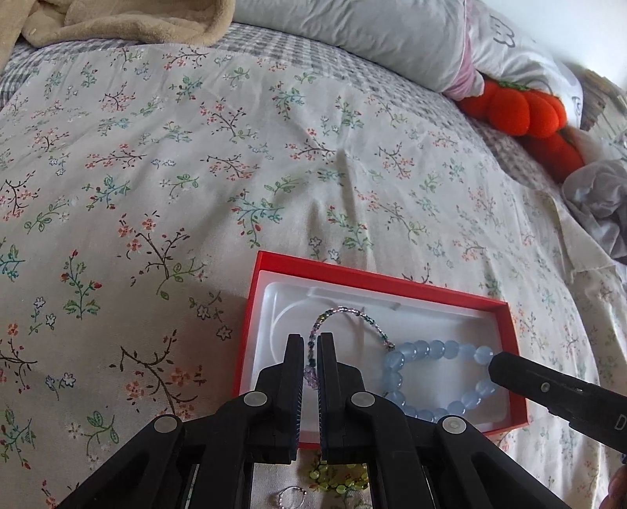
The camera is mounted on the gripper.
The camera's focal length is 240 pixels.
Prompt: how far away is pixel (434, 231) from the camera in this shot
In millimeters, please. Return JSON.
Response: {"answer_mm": 283}

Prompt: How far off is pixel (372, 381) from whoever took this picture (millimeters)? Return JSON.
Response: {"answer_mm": 145}

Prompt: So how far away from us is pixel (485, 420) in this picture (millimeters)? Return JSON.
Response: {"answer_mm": 140}

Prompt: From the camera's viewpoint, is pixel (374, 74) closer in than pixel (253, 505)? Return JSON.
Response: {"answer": false}

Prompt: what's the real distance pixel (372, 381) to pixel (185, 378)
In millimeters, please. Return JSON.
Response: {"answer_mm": 107}

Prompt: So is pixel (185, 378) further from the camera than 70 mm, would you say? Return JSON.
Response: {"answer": true}

